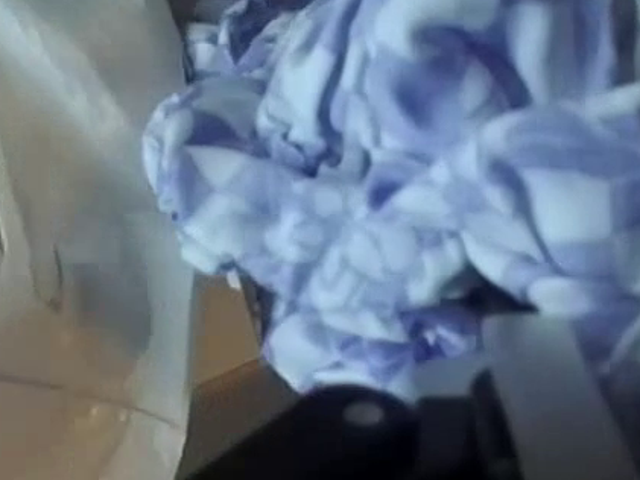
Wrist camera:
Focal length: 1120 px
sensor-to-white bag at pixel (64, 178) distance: 31.8 centimeters.
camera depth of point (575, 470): 9.8 centimeters.
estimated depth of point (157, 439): 33.6 centimeters.
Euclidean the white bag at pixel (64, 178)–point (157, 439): 8.2 centimeters.
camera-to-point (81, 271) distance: 32.4 centimeters.
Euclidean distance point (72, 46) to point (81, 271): 6.4 centimeters.
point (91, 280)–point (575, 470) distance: 24.4 centimeters.
